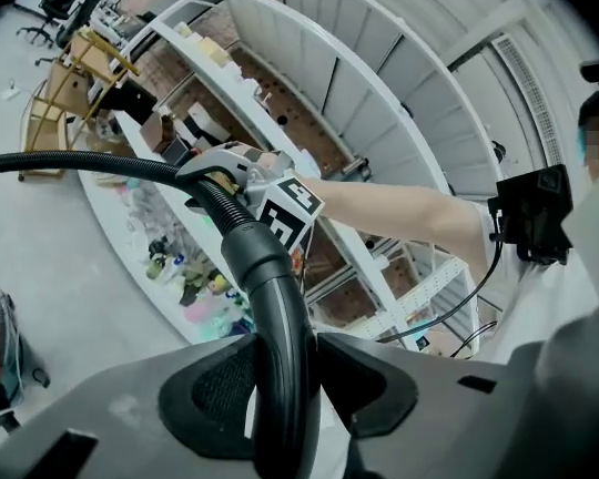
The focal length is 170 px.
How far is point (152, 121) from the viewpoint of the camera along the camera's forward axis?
46.6 centimetres

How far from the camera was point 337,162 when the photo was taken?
1125mm

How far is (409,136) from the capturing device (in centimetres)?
50.1

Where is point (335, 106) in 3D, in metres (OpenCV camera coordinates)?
(0.211, -0.748, 0.816)

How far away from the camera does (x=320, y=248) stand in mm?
1236

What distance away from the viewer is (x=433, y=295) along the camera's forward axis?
60.6cm

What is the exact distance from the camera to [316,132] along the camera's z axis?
108.2 centimetres

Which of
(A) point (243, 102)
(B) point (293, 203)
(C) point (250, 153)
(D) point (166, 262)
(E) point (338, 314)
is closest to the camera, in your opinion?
(B) point (293, 203)

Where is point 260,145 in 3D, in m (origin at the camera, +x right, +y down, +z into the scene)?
(-0.249, -0.621, 1.015)

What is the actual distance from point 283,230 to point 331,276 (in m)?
1.074

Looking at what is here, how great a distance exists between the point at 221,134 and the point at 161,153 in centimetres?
49.0

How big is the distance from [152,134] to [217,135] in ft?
1.585

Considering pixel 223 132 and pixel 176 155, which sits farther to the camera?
pixel 223 132

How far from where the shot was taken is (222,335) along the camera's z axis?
2.194 ft

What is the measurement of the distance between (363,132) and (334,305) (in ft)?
4.012

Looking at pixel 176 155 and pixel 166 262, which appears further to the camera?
pixel 166 262

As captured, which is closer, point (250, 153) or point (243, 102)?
point (250, 153)

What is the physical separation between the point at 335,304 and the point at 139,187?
162.5cm

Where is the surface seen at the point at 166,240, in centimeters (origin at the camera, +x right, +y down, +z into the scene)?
(-65.8, -0.8, 69.4)

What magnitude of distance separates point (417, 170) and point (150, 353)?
4.786 ft

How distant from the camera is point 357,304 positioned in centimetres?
131.7

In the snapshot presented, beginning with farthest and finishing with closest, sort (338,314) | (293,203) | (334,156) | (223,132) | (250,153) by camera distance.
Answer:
(338,314) → (334,156) → (223,132) → (250,153) → (293,203)

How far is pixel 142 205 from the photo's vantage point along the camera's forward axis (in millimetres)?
720
